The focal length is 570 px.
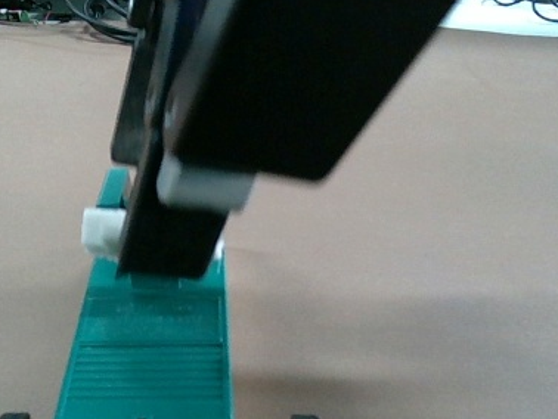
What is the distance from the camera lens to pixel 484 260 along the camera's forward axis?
0.251 metres

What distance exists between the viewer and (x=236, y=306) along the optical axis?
0.695 ft

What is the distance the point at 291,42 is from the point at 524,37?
58.7cm

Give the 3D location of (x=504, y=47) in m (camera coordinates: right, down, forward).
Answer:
(0.205, -0.148, 0.568)

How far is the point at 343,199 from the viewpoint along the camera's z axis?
0.290m

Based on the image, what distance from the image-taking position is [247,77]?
0.309 feet

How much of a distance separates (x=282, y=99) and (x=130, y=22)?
0.266 feet

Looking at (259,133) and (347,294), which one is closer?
(259,133)

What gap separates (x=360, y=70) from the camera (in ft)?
0.314

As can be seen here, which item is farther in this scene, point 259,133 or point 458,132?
point 458,132

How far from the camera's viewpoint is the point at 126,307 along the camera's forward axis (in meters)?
0.160

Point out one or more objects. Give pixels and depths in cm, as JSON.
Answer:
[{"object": "narrow dark-green block", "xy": [146, 362], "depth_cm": 14.3}]

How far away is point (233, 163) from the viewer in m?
0.107

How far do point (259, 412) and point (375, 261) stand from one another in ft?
0.315

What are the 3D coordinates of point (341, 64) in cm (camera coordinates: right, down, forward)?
(1.0, -2.3, 9.5)

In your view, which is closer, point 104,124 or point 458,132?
point 104,124

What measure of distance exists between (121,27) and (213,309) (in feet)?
1.489

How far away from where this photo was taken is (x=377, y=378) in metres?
0.186
